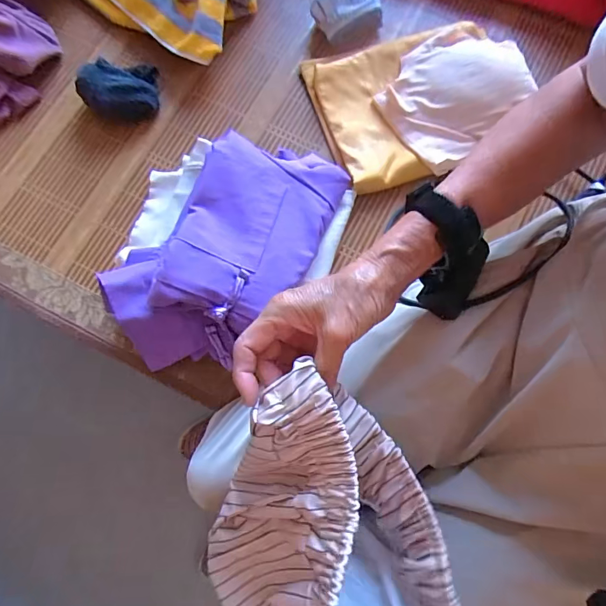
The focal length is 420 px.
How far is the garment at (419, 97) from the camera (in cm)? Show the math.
Opposite edges: (324, 135), (531, 73)
Actual size ≈ 25.4 cm
Apparent size = √((531 − 324)² + (135 − 73)²) = 216 px
Distance = focal length × actual size / apparent size = 420 × 25.4 / 216 = 49.4 cm
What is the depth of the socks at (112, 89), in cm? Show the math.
Opposite edges: (75, 90), (160, 90)
Actual size ≈ 10.0 cm
Apparent size = 160 − 75 = 85 px
Distance = focal length × actual size / apparent size = 420 × 10.0 / 85 = 49.4 cm
